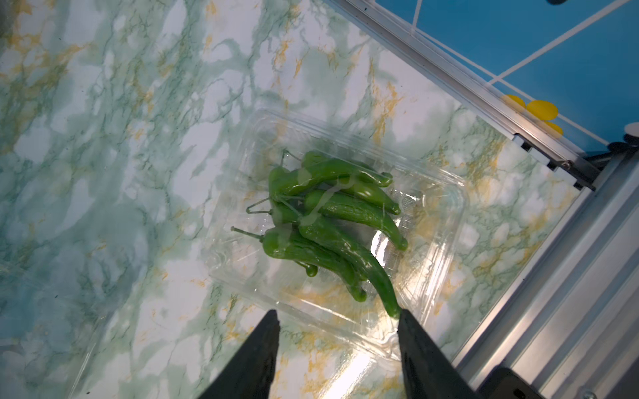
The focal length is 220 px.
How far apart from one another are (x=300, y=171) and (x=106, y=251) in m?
0.231

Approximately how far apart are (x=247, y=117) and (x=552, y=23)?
262mm

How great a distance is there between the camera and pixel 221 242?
0.224 meters

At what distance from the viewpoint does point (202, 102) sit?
23.3cm

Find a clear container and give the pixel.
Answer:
(444, 221)

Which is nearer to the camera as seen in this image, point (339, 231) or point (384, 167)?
point (339, 231)

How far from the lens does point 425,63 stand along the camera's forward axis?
21.8 centimetres

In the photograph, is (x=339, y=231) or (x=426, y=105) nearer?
(x=339, y=231)

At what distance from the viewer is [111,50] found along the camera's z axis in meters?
0.244

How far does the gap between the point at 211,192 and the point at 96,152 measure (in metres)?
0.138

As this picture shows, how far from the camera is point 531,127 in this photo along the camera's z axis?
21.3 cm

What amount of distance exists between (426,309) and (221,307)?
0.196 metres

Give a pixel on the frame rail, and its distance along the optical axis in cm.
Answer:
(449, 77), 21.6 cm

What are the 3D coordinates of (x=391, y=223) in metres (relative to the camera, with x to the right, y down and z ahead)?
(0.052, 0.022, 0.187)

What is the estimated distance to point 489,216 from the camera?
0.204m

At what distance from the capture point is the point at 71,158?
24.3 centimetres

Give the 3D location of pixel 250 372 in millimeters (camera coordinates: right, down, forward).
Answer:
(-25, 51, 69)

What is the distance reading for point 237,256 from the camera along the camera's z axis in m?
0.222

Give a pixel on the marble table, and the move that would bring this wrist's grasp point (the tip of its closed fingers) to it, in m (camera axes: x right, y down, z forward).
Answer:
(104, 138), offset (-0.245, -0.108, 0.145)

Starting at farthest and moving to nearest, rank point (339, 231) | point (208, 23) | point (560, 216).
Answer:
point (208, 23)
point (560, 216)
point (339, 231)

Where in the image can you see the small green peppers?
(332, 221)
